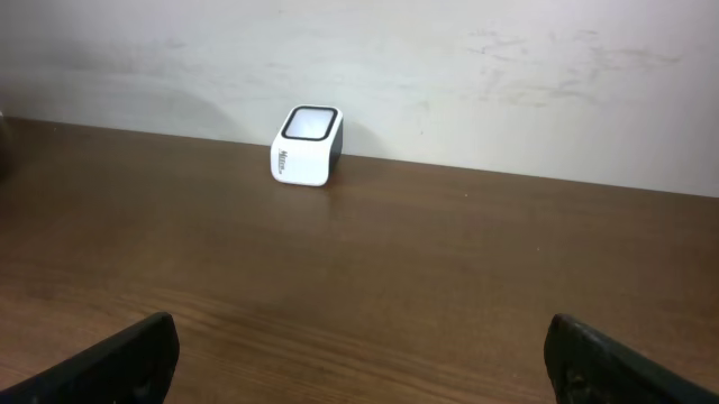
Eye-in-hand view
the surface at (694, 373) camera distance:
279 mm
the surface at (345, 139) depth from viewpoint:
645 mm
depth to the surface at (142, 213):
472 mm
